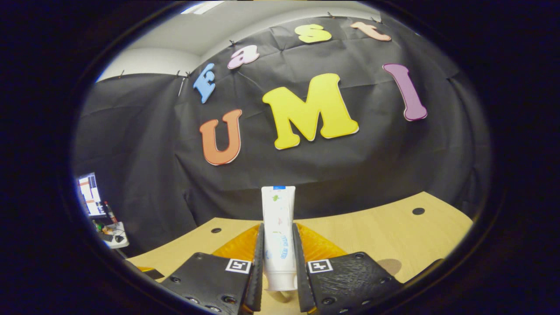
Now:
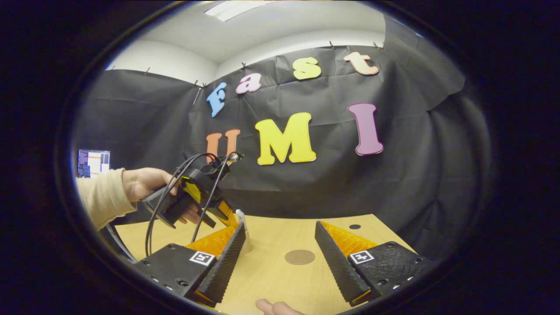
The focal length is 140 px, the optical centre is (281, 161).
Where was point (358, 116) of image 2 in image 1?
[396, 75]
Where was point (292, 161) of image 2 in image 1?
[327, 137]
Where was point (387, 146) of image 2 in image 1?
[429, 111]
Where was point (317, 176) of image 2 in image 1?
[365, 152]
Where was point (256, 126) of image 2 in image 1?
[264, 99]
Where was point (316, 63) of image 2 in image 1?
[321, 28]
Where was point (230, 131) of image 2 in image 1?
[229, 114]
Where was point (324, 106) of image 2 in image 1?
[351, 67]
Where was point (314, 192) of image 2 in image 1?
[363, 175]
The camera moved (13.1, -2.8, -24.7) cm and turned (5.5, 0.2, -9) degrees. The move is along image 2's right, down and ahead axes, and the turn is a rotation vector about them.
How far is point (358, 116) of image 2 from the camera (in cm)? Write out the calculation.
Match in image 1: (396, 75)
Lens distortion: too large to triangulate
Depth ≈ 60.2 cm
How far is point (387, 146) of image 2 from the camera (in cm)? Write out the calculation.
Match in image 1: (429, 111)
Lens distortion: too large to triangulate
Depth ≈ 54.9 cm
